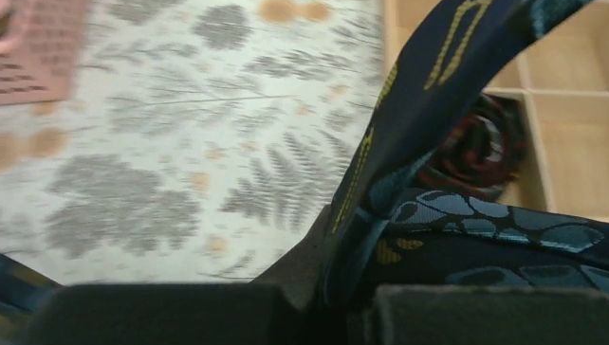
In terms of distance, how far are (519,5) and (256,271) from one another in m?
0.295

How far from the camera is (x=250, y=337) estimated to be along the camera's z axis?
3.3 centimetres

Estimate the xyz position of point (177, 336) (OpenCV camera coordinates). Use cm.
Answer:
(-1.0, 1.3, 3.3)

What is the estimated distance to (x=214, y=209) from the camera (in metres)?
0.345

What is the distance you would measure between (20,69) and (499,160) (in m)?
0.376

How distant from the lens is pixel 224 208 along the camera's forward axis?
0.345 meters

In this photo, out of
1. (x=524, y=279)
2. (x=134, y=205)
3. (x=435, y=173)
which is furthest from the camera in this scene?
(x=134, y=205)

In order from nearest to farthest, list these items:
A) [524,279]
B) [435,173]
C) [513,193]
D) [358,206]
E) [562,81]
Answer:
[358,206]
[524,279]
[435,173]
[513,193]
[562,81]

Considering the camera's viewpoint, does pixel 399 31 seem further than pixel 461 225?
Yes

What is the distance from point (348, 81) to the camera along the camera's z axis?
1.285 ft

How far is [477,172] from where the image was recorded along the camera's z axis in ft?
0.894

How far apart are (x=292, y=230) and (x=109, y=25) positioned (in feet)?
0.945

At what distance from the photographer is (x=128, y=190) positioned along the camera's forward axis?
0.355 m

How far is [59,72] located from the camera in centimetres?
37.8

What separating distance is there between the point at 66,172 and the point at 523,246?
36.6cm

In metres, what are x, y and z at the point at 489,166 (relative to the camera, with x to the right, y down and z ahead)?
(0.128, -0.004, 0.272)

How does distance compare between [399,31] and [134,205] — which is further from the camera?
[399,31]

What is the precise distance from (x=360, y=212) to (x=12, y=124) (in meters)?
0.416

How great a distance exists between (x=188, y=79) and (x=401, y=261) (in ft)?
1.138

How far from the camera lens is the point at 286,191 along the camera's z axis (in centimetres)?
34.8

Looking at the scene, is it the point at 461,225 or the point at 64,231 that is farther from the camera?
the point at 64,231

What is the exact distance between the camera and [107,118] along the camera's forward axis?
0.384 m

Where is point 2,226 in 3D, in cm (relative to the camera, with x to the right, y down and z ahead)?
(-23.8, 4.3, 34.6)
